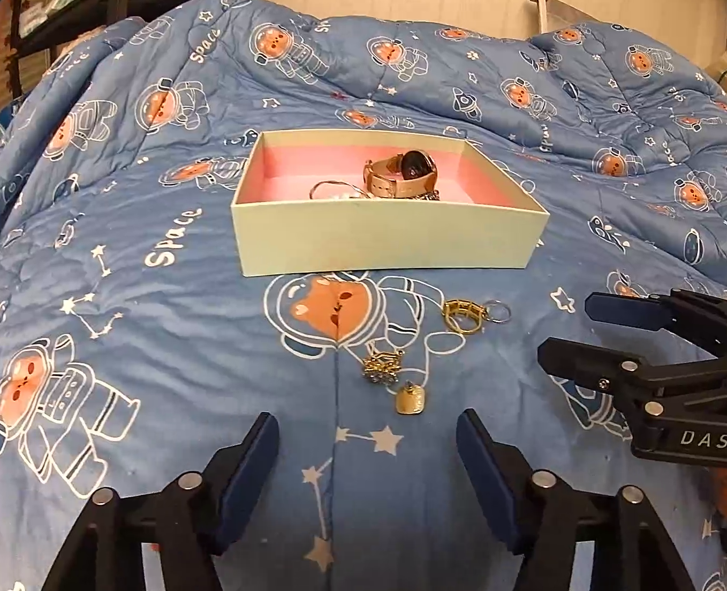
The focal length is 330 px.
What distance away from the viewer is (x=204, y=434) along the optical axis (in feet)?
0.372

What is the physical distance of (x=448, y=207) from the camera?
0.592 feet

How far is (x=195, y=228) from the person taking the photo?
0.223 meters

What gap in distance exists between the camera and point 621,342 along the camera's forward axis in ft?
0.576

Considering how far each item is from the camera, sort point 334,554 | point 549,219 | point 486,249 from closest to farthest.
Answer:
point 334,554 → point 486,249 → point 549,219

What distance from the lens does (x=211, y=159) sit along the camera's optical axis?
325 mm

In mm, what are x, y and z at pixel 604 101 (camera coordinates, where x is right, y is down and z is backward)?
(538, -464, -499)

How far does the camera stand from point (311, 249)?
187mm

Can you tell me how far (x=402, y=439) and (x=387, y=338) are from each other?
0.181 feet

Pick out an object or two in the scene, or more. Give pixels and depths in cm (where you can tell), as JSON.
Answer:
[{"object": "watch", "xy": [402, 175]}, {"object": "silver ring", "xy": [497, 312]}, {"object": "blanket", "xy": [156, 344], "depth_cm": 14.4}, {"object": "gold ring", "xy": [462, 315]}, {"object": "box", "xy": [386, 242], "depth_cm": 19.2}, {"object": "small charm", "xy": [382, 368], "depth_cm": 14.5}]

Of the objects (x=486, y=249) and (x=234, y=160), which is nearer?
(x=486, y=249)

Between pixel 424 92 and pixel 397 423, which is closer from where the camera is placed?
pixel 397 423

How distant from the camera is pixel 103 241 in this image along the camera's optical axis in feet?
0.674

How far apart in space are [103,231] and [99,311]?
0.361ft

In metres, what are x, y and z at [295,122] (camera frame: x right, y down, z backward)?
(-0.096, -0.246, -0.411)

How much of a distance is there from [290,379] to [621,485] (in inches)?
6.70

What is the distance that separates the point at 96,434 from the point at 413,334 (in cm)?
16.6

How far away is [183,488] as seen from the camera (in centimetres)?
6.3
